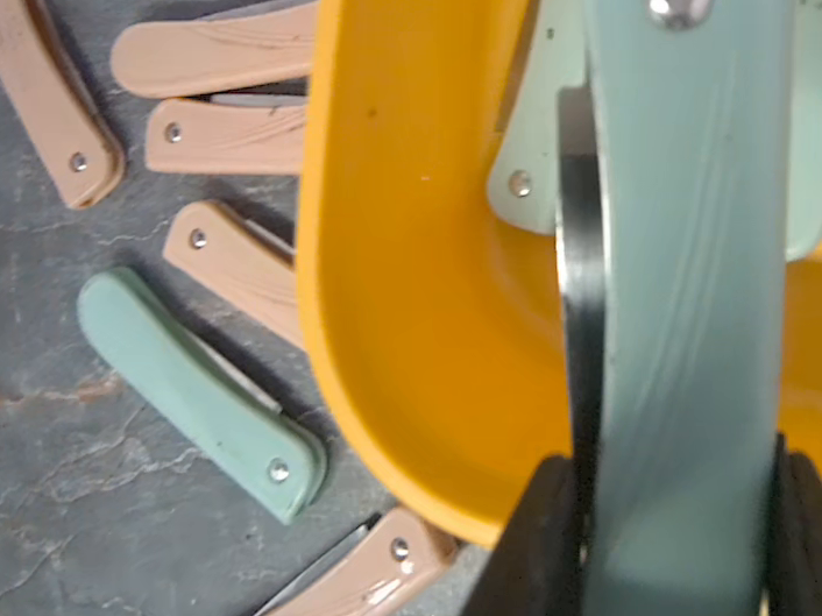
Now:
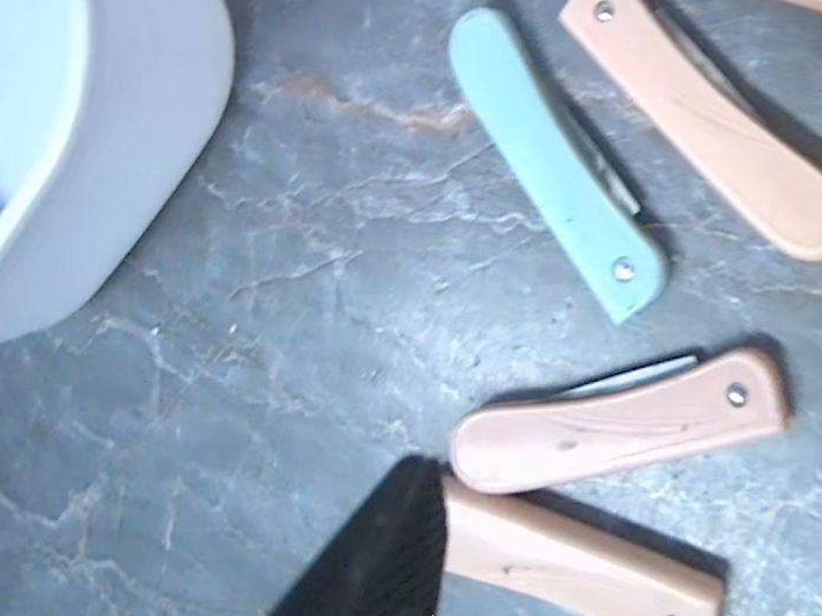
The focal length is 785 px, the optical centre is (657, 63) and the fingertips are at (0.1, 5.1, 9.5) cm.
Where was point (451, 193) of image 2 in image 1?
[131, 451]
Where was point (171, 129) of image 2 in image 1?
out of view
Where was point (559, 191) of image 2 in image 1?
[204, 419]
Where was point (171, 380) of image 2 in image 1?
out of view
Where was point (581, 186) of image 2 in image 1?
[223, 407]
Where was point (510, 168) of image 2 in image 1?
[162, 412]
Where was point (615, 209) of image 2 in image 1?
[259, 416]
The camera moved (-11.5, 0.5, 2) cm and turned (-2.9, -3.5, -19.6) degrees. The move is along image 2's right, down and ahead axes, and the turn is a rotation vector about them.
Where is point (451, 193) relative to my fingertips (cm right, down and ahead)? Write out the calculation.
In image 1: (131, 451)
Lens distortion: small
With the camera's turn undone = (131, 451) rotated by (2.9, 3.5, 19.6) degrees = (119, 211)
Parallax in x = 119 - 451 = -332 px
Pixels from centre = 119 - 657 = -538 px
Depth = (focal length * move right - pixels from centre * move ahead) / parallax = (785 * (-11.5) - (-538) * 2) / (-332) = (-9027.5 - (-1076)) / (-332) = -7951.5 / (-332) = 24.0 cm
Right of the camera ≈ -6.3 cm
Down from the camera ≈ 3.7 cm
From the fingertips = (right, down, depth) - fingertips = (-6.3, 3.7, 24.0) - (0.1, 5.1, 9.5) = (-6.4, -1.4, 14.5) cm
If I closed now, would that point be between the fingertips? no
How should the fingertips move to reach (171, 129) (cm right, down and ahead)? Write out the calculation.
In image 1: out of view, so can't triangulate
Depth ≈ 24.6 cm
Right of the camera ≈ -15.3 cm
Down from the camera ≈ 1.9 cm
From the fingertips = (right, down, depth) - fingertips = (-15.3, 1.9, 24.6) - (0.1, 5.1, 9.5) = (-15.4, -3.2, 15.1) cm
If I closed now, would that point be between the fingertips? no
